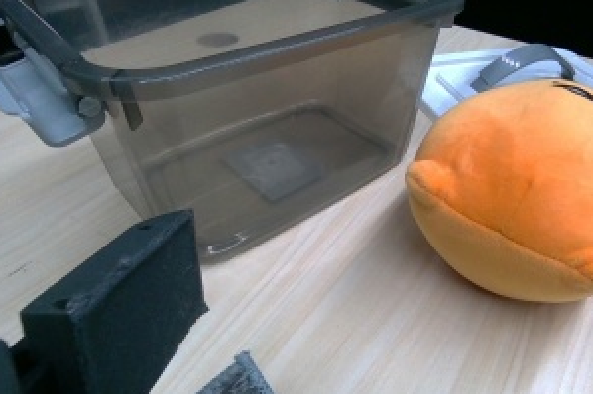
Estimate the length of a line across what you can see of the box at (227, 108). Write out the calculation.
True size ≈ 23.2 cm
Endpoints: (2, 108), (417, 108)
Size in the image = 417 - 2 = 415 px
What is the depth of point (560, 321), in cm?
23.8
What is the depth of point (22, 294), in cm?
23.3
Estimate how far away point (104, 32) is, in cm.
27.1
